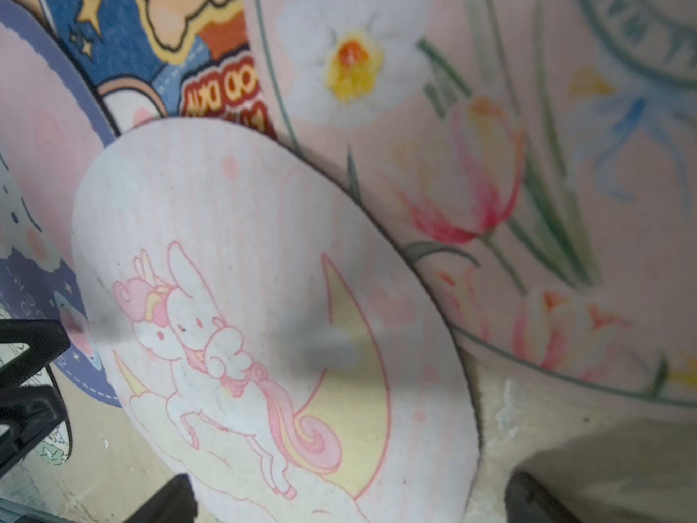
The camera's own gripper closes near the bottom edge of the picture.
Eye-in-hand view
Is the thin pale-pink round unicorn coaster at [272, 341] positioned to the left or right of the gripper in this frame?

Left.

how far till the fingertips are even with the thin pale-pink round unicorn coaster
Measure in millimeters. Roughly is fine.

39 mm.

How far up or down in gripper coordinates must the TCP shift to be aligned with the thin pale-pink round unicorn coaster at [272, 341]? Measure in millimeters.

23 mm up.

